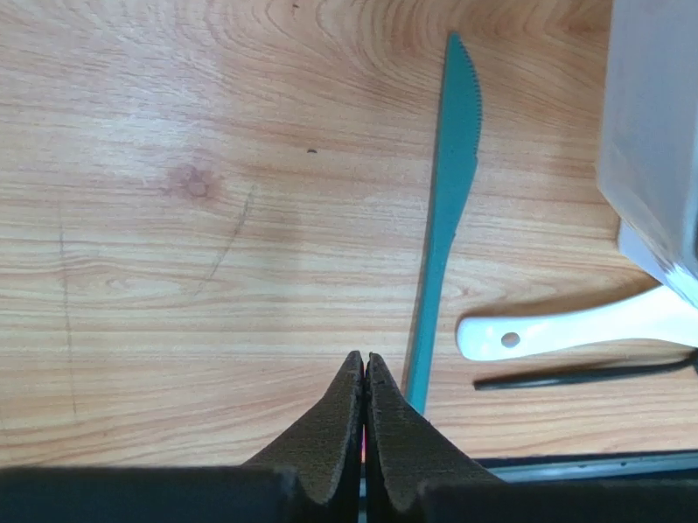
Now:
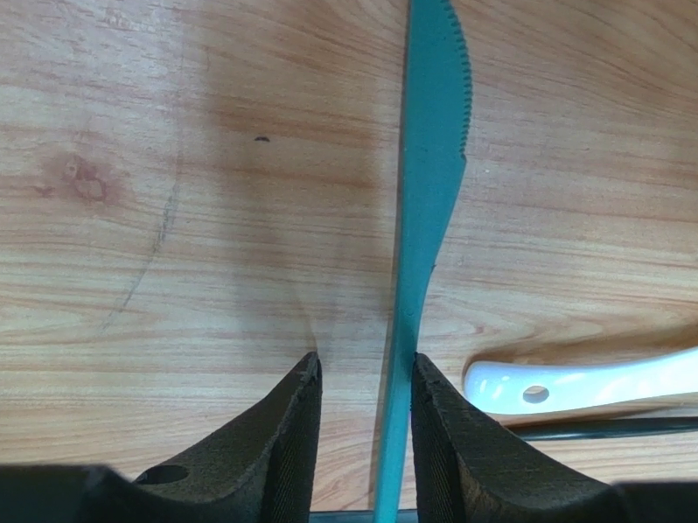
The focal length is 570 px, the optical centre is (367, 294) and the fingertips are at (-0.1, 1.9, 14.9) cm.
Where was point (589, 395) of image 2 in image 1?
[551, 343]
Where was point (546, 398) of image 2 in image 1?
[518, 343]
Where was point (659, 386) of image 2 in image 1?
[604, 332]
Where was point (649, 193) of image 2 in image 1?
[573, 184]
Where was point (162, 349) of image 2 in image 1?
[235, 311]
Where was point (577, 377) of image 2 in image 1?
[542, 324]
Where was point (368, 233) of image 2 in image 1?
[382, 217]
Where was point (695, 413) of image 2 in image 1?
[640, 363]
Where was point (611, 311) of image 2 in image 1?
[560, 276]
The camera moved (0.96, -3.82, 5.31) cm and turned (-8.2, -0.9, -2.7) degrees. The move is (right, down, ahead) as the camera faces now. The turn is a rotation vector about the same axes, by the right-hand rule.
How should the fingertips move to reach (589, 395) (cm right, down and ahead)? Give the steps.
Match in image 1: (551, 343)
Lens distortion: small
With the camera's turn undone = (551, 343) rotated by (8.2, 0.9, 2.7) degrees = (560, 270)
Parallax in y = 270 - 395 = -125 px
Pixels from centre = 270 - 294 = -24 px
Depth = (focal length * move down - pixels from centre * move ahead) / parallax = (570 * (-3.82) - (-24) * 5.31) / (-125) = (-2177.4 - (-127.44)) / (-125) = -2049.96 / (-125) = 16.4 cm
Right of the camera = (x - centre x) * depth / focal length = (589 - 367) * 16.4 / 570 = 6.4 cm
Down from the camera = (y - centre y) * depth / focal length = (395 - 294) * 16.4 / 570 = 2.9 cm
Offset = (right, down, depth) - fingertips = (6.4, 2.9, 16.4) - (-0.1, 1.9, 14.9) = (6.5, 1.0, 1.5) cm
Between the fingers? no
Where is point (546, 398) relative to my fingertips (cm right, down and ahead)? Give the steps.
Match in image 1: (518, 343)
Lens distortion: small
With the camera's turn undone = (518, 343) rotated by (8.2, 0.9, 2.7) degrees = (527, 269)
Parallax in y = 269 - 398 = -129 px
Pixels from centre = 269 - 294 = -25 px
Depth = (focal length * move down - pixels from centre * move ahead) / parallax = (570 * (-3.82) - (-25) * 5.31) / (-129) = (-2177.4 - (-132.75)) / (-129) = -2044.65 / (-129) = 15.9 cm
Right of the camera = (x - centre x) * depth / focal length = (546 - 367) * 15.9 / 570 = 5.0 cm
Down from the camera = (y - centre y) * depth / focal length = (398 - 294) * 15.9 / 570 = 2.9 cm
Offset = (right, down, depth) - fingertips = (5.0, 2.9, 15.9) - (-0.1, 1.9, 14.9) = (5.1, 1.0, 1.0) cm
Between the fingers? no
